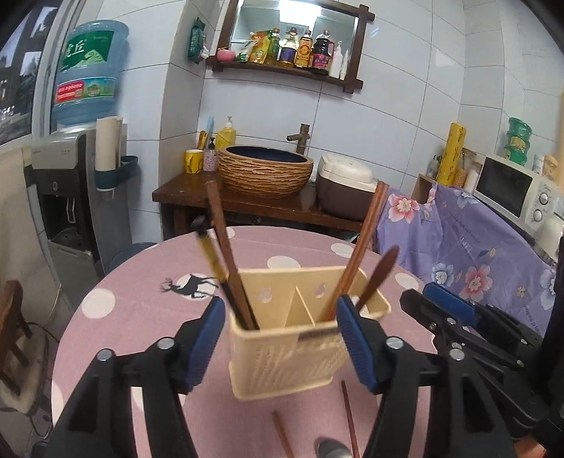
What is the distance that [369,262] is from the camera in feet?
1.832

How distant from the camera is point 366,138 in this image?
1.101 metres

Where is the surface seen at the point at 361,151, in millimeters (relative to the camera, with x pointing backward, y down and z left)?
(-1138, -426, -435)

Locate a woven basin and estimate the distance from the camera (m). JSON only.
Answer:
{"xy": [265, 170], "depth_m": 0.749}

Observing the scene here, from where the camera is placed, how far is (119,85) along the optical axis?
1.900ft

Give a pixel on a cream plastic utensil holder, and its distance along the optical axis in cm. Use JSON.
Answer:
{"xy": [286, 347], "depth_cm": 16.0}

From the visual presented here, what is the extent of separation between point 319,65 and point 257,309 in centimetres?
104.6

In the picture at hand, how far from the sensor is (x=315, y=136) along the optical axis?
3.614ft

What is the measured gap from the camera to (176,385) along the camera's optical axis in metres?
0.061

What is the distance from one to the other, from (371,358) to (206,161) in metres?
1.078

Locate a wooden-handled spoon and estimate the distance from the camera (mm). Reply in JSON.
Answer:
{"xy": [378, 277], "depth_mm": 200}

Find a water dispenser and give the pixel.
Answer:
(85, 104)

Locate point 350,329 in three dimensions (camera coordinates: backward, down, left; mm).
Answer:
(-97, 48, -33)

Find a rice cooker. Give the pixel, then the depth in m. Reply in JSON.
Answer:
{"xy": [345, 185], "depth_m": 0.711}

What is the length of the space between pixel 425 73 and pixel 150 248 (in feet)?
5.079

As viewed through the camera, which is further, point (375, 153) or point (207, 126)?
point (375, 153)

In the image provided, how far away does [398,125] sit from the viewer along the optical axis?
3.464 feet

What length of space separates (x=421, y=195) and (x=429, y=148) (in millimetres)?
306

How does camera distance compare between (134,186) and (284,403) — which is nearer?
(284,403)

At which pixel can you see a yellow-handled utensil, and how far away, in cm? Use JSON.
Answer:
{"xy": [210, 251], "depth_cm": 12.3}

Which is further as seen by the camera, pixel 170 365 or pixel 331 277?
pixel 331 277

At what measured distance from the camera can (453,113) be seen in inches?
38.52

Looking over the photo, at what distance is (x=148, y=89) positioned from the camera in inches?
24.02
